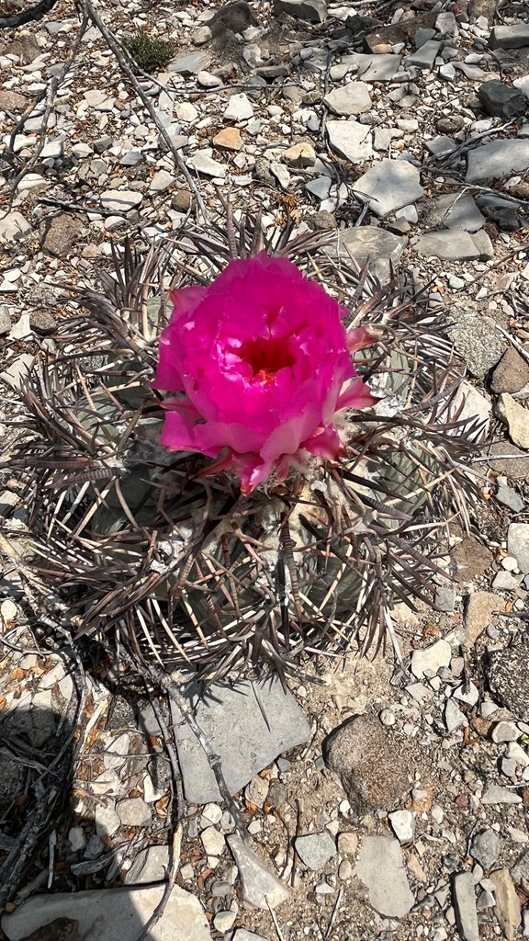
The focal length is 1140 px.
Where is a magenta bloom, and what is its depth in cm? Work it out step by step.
Pixel: (258, 368)
Edge pixels: (249, 492), (265, 254)
Size in pixels = sqrt((265 - 249)**2 + (492 - 254)**2) = 239 px
Real size ~ 7.9 cm
Depth = focal length * real size / size in pixels = 1140 * 7.9 / 239 = 37.7 cm
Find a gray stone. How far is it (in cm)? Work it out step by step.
Pixel: (237, 734)
Edge pixels: (182, 773), (292, 696)
Size in pixels = sqrt((292 - 182)**2 + (773 - 696)**2) = 134 px
Real size ~ 6.0 cm
Depth = focal length * real size / size in pixels = 1140 * 6.0 / 134 = 51.0 cm
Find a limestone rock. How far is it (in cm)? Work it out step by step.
Pixel: (366, 765)
Edge pixels: (344, 721), (389, 810)
Size in pixels = sqrt((389 - 344)**2 + (810 - 721)**2) = 100 px
Real size ~ 4.4 cm
Depth = focal length * real size / size in pixels = 1140 * 4.4 / 100 = 50.2 cm
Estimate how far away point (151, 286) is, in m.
0.484
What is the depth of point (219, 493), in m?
0.420
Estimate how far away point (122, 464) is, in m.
0.428
